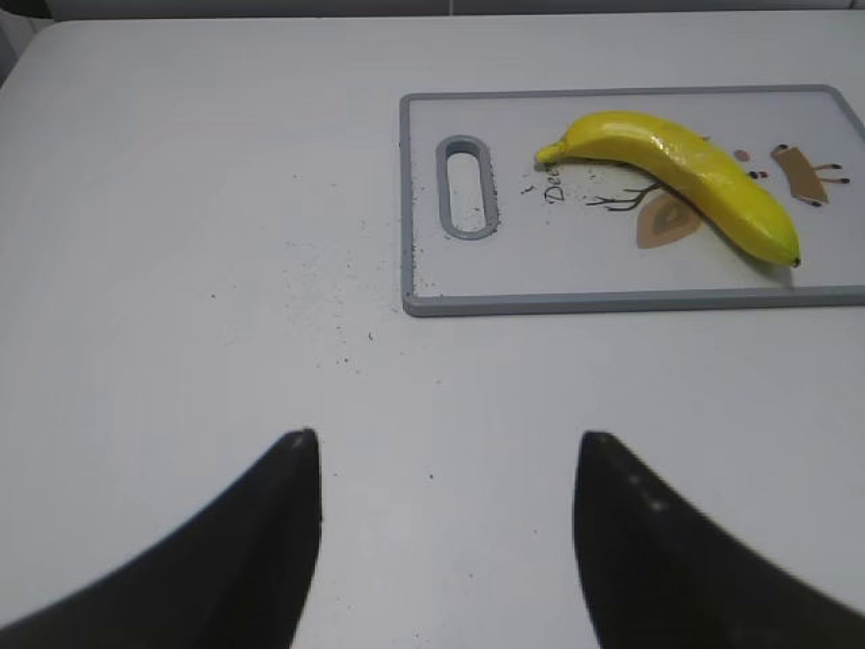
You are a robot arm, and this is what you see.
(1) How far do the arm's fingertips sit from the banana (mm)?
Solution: 399
